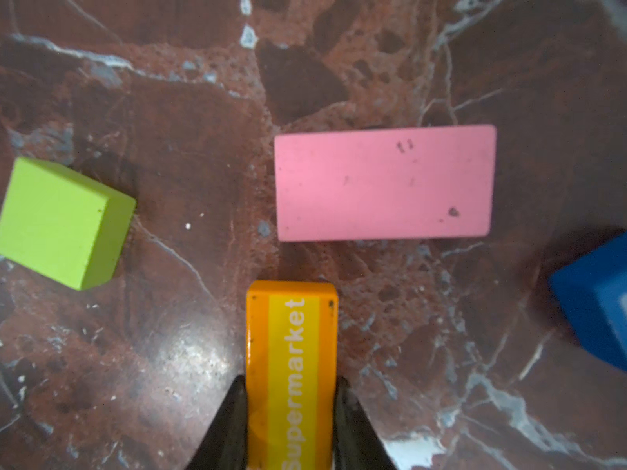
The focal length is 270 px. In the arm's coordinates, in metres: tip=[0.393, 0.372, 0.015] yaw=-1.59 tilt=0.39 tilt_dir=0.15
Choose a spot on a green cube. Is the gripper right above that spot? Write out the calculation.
Green cube: at (58, 223)
Going straight down, the gripper lands at: (284, 387)
Offset right in the picture ≈ -0.069 m
Offset up in the picture ≈ 0.055 m
Picture right, in the arm's axes = (cos(yaw), sin(yaw)) = (cos(-1.59), sin(-1.59)) = (-0.019, -1.000)
Picture up, in the arm's axes = (-sin(yaw), cos(yaw)) = (1.000, -0.019)
Move = offset right × picture right + offset up × picture up = -0.069 × (-0.019, -1.000) + 0.055 × (1.000, -0.019) = (0.056, 0.068) m
New position = tip + move = (0.393, 0.372) + (0.056, 0.068) = (0.449, 0.440) m
Length of the move = √(0.056² + 0.068²) = 0.088 m
Lined up (within 0.02 m)? 0.088 ≥ 0.02, so no
